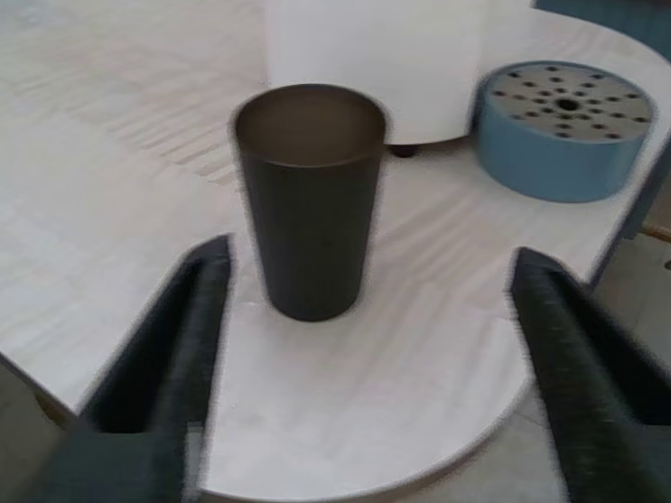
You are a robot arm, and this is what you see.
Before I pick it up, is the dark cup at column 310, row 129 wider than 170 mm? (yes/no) No.
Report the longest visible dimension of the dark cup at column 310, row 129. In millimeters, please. Approximately 136 mm.
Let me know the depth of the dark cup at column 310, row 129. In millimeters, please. Approximately 328 mm.
